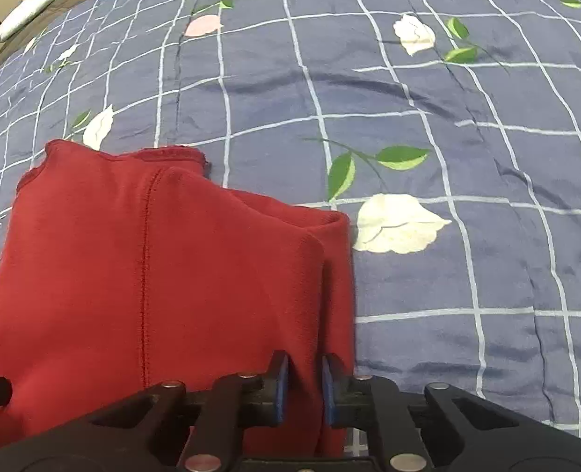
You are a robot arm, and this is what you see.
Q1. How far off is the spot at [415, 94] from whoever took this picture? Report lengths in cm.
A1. The spot at [415, 94] sits about 23 centimetres away.

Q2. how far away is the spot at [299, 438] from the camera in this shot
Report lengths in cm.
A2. I'd say 13 centimetres.

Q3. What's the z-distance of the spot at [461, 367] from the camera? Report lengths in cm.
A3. Roughly 15 centimetres from the viewpoint.

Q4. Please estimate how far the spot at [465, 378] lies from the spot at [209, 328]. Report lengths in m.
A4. Close to 0.13 metres.

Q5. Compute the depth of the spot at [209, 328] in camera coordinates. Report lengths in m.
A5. Roughly 0.15 metres.

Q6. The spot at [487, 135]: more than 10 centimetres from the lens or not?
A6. yes

